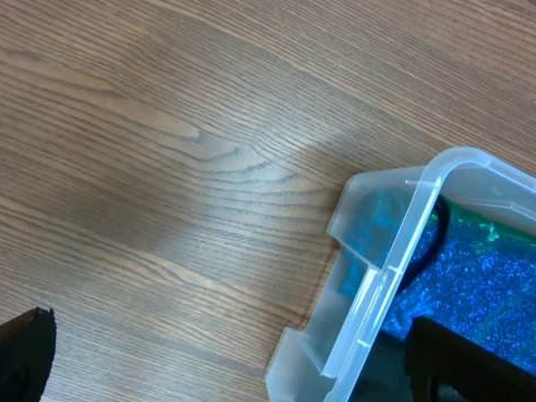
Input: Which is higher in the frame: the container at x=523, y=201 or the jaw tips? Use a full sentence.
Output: In the frame, the container at x=523, y=201 appears higher than the jaw tips.
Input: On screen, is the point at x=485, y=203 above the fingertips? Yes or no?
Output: Yes.
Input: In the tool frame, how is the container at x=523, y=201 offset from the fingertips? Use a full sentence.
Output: In the end effector's own frame, reaching the container at x=523, y=201 takes a move of 205 mm right, 37 mm down and 155 mm forward.
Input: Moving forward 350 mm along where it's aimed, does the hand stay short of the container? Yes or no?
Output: No
